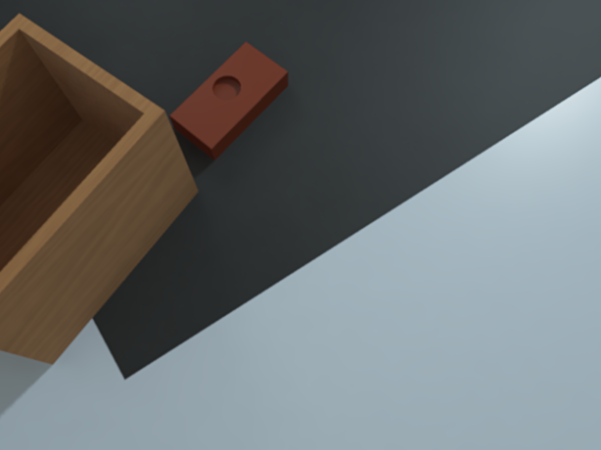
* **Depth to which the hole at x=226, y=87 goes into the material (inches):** 0.2
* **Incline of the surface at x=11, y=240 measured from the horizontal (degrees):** 0
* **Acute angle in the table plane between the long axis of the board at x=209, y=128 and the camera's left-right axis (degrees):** 50
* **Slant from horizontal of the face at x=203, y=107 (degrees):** 0
